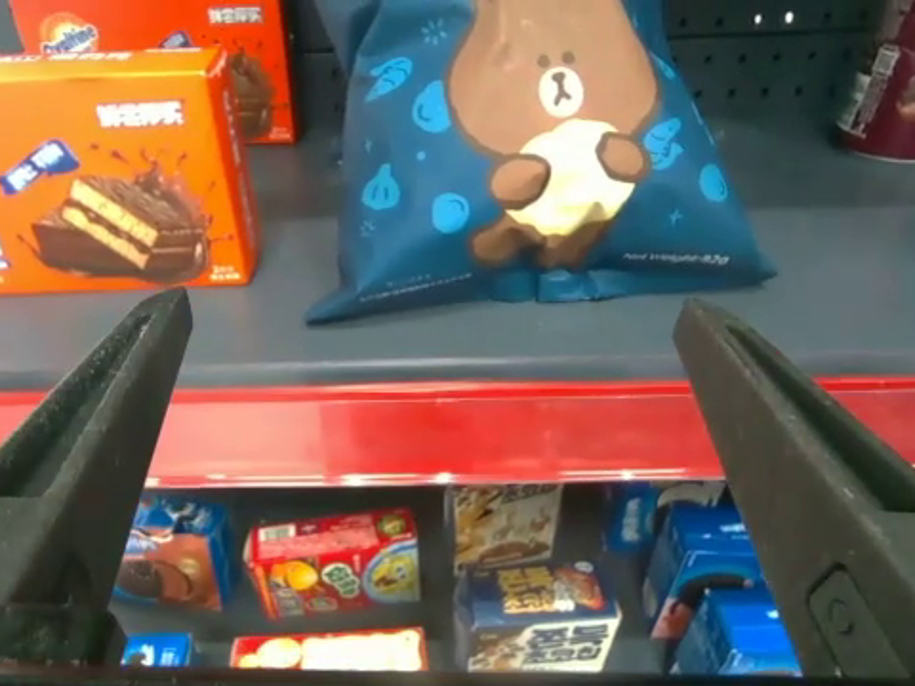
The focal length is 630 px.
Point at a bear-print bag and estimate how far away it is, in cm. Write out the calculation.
Pixel: (538, 187)
Edges: (344, 161), (717, 161)
Apparent size = 717 - 344 = 373 px
Real size ≈ 15.5 cm
Distance from the camera = focal length · real size / apparent size = 630 · 15.5 / 373 = 26.2 cm
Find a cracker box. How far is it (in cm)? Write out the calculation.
Pixel: (33, 172)
Edges: (11, 55), (18, 293)
Apparent size = √((18 - 11)² + (293 - 55)²) = 238 px
Real size ≈ 10.3 cm
Distance from the camera = focal length · real size / apparent size = 630 · 10.3 / 238 = 27.3 cm
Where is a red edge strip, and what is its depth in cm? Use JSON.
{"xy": [380, 435], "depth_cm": 24.6}
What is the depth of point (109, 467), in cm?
8.9
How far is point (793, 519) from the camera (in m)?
0.087
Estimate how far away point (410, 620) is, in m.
0.559
